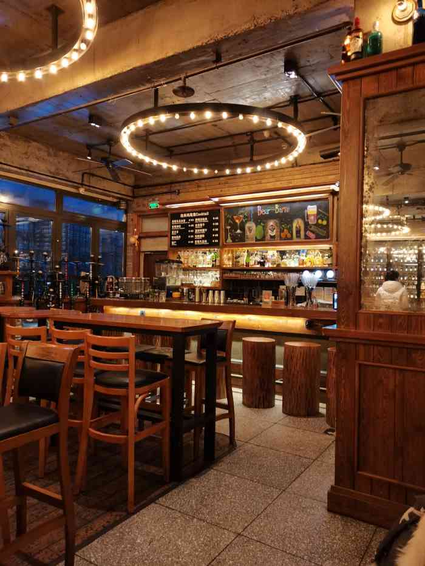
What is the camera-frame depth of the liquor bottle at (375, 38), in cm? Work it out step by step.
Edges: (375, 21), (375, 55)
Real span across the view ≈ 19.5 cm
Span in pixels = 55 − 21 = 34 px
Focal length ≈ 430 px
Depth = focal length × real span ÷ span in pixels = 430 × 19.5 ÷ 34 = 246.6 cm
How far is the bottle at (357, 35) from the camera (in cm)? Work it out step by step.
Edges: (357, 16), (355, 59)
Real span across the view ≈ 26.1 cm
Span in pixels = √((357 − 355)² + (59 − 16)²) = 43 px
Depth = focal length × real span ÷ span in pixels = 430 × 26.1 ÷ 43 = 261.0 cm
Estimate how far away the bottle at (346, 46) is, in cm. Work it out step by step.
Edges: (349, 25), (348, 61)
Real span across the view ≈ 22.0 cm
Span in pixels = √((349 − 348)² + (61 − 25)²) = 36 px
Depth = focal length × real span ÷ span in pixels = 430 × 22.0 ÷ 36 = 262.8 cm
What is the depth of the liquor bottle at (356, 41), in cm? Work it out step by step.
Edges: (357, 16), (355, 59)
Real span across the view ≈ 26.1 cm
Span in pixels = √((357 − 355)² + (59 − 16)²) = 43 px
Depth = focal length × real span ÷ span in pixels = 430 × 26.1 ÷ 43 = 261.0 cm
